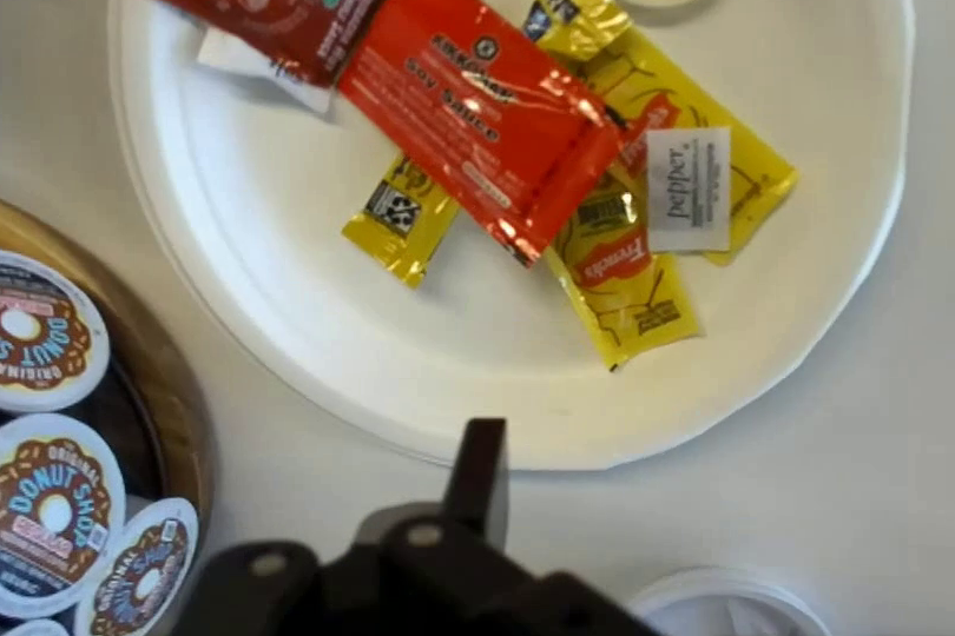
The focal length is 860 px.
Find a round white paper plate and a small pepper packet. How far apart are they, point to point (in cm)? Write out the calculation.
Round white paper plate: at (828, 79), depth ≈ 24.5 cm
Small pepper packet: at (690, 187), depth ≈ 25.9 cm
Gap in the image plane ≈ 4.7 cm
Depth gap = 25.9 − 24.5 = 1.4 cm
Distance = √(gap in the image plane² + depth gap²) = √(4.7² + 1.4²) = 4.9 cm
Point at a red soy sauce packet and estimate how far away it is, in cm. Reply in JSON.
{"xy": [480, 108], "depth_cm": 23.6}
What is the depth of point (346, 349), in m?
0.277
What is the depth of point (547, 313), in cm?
28.0
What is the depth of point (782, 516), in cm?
31.1
